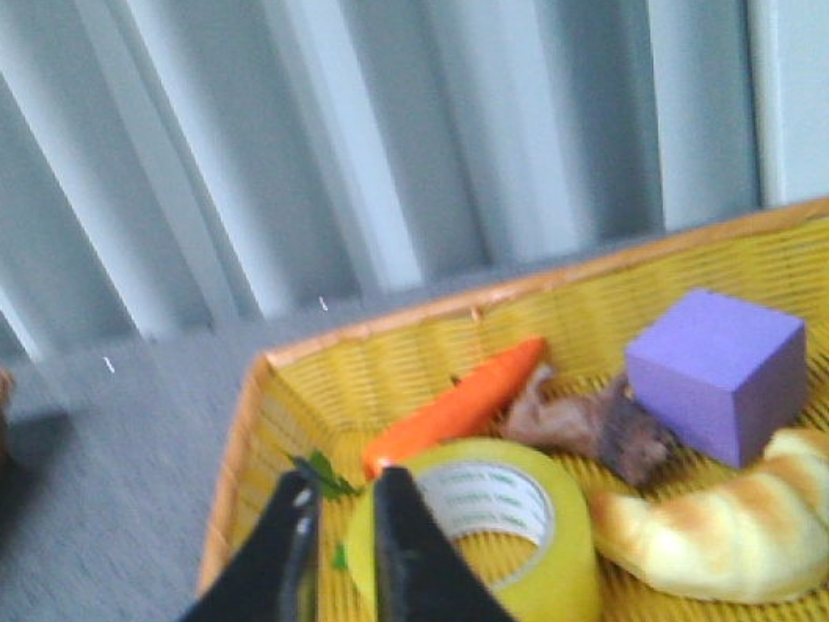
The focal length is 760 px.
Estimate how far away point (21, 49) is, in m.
0.64
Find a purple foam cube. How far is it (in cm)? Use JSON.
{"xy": [715, 368], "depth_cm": 36.5}
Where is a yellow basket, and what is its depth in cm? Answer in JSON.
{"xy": [325, 392], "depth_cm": 50.8}
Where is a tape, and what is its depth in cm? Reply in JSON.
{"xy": [478, 483], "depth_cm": 38.4}
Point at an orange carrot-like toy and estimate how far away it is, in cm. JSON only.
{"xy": [461, 409], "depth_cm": 43.6}
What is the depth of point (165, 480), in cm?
54.4
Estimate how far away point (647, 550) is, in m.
0.33
